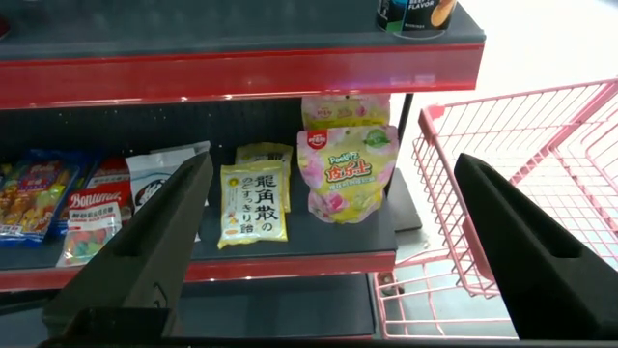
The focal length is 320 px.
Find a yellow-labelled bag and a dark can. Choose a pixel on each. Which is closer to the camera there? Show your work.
Yellow-labelled bag: at (252, 180), depth ≈ 65.9 cm
Dark can: at (404, 14), depth ≈ 25.8 cm
Comparison: 25.8 < 65.9
Closer to the camera: dark can
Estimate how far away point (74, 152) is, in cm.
72.6
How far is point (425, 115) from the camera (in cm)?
53.0
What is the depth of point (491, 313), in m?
1.033
